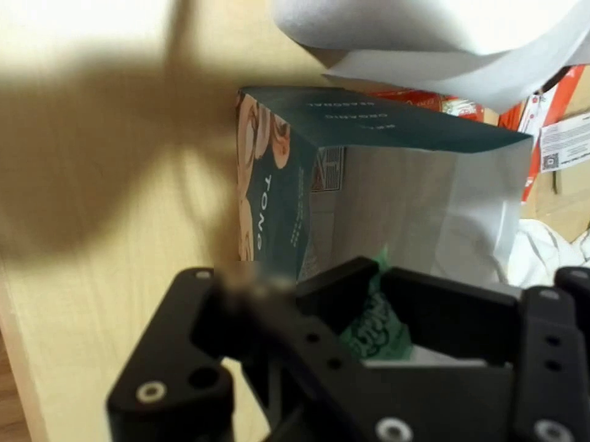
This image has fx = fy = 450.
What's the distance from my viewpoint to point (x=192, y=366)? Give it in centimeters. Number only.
9.2

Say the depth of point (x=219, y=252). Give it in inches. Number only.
19.3

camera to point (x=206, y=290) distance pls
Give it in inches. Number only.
4.8

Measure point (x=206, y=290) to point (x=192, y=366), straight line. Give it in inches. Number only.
1.2

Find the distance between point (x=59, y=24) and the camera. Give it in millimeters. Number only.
386

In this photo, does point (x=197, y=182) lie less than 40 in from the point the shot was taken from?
Yes.

